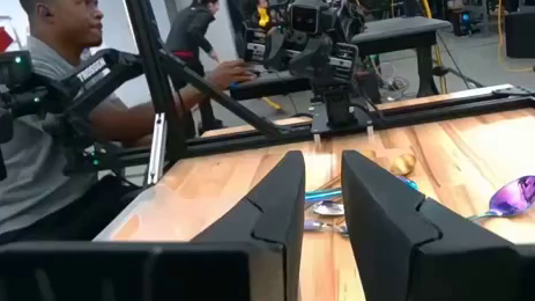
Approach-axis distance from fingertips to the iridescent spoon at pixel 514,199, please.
That'd be 251 mm.

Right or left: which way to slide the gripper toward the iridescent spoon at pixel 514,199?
The iridescent spoon at pixel 514,199? right.

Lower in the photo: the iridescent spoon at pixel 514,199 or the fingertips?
The iridescent spoon at pixel 514,199 is lower in the photo.

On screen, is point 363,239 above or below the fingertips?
In the photo, point 363,239 is below the fingertips.

